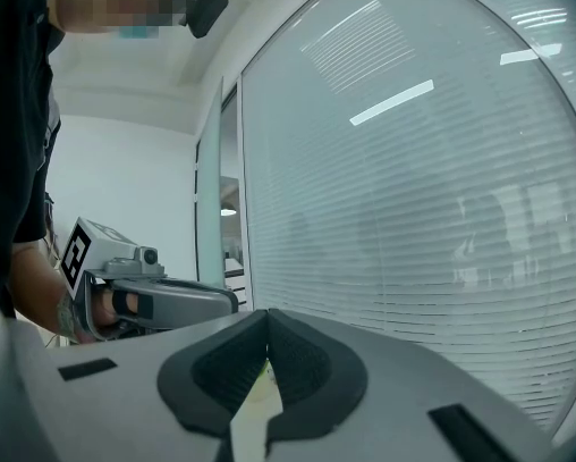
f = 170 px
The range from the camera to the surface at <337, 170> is 46.8 centimetres.
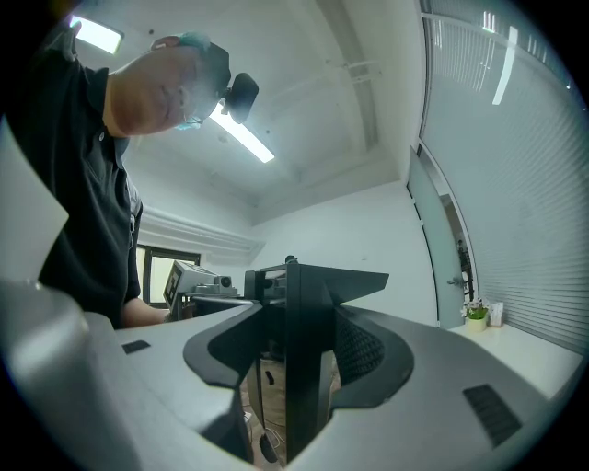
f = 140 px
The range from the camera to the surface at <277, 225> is 285.0 centimetres.
